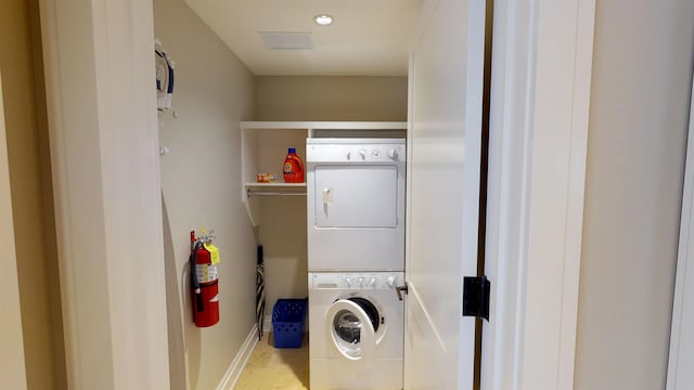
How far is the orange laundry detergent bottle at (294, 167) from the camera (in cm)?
250.2
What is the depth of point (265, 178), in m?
2.585
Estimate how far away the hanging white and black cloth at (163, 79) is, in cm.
123.3
